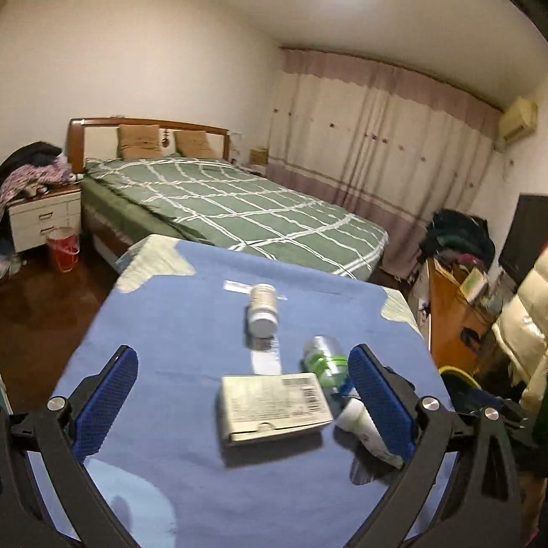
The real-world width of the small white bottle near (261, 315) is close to 43 millimetres.
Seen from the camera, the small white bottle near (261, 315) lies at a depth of 364 millimetres.
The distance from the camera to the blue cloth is 188 millimetres.
